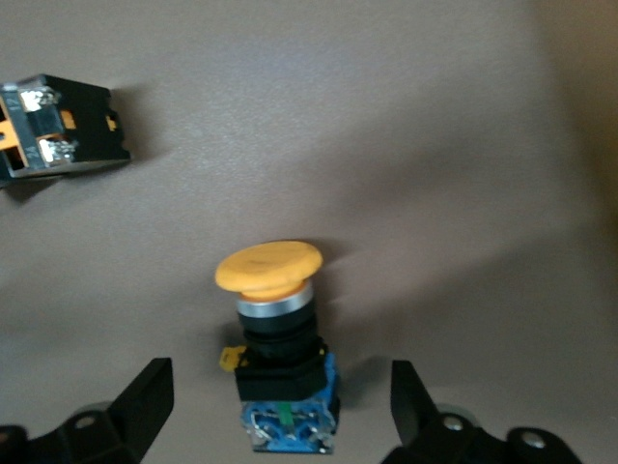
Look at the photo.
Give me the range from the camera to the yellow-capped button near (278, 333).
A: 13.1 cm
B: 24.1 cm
A
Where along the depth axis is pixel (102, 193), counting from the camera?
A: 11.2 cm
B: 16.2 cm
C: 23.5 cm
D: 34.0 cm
B
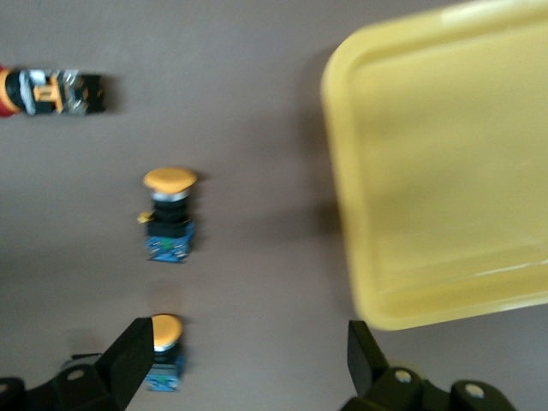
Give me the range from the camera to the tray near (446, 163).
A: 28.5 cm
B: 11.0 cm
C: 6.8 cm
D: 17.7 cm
A
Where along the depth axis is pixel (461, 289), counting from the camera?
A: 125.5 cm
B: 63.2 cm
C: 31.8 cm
C
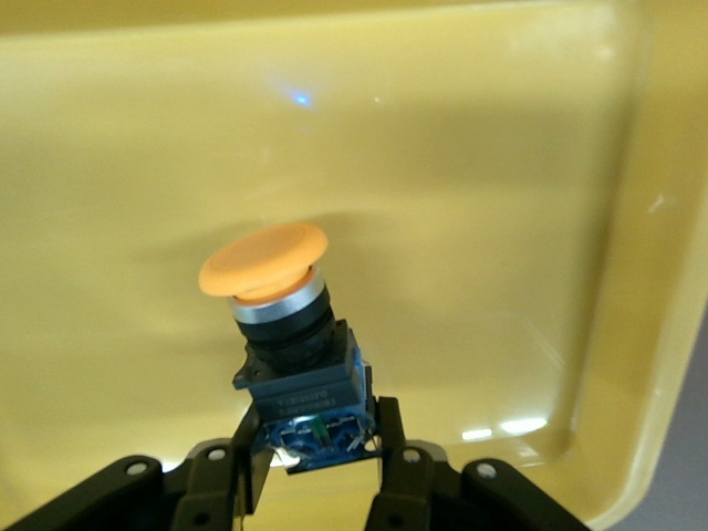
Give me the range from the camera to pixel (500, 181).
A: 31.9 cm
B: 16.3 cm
B
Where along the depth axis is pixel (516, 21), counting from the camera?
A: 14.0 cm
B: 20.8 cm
A
